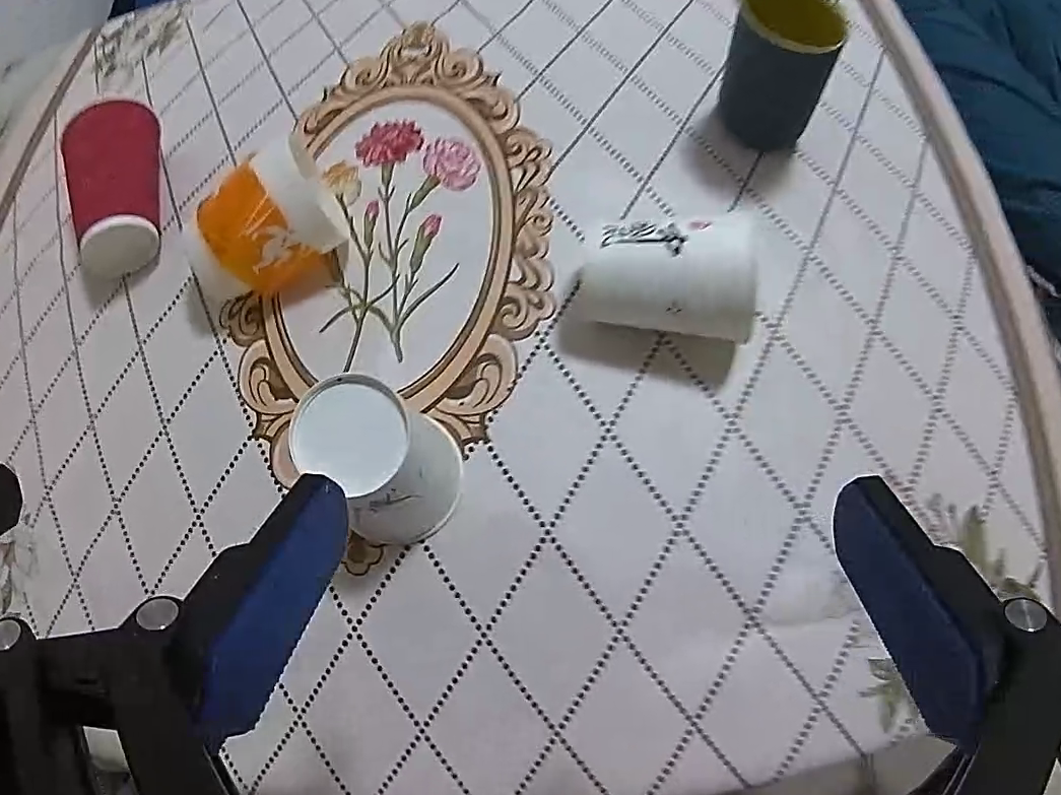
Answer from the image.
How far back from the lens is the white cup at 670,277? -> 27.9 centimetres.
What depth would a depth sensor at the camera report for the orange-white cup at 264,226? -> 28.0 centimetres.
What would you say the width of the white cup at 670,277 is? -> 5.2 centimetres.
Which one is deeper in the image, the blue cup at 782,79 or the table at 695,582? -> The blue cup.
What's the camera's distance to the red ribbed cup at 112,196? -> 30.2 centimetres.
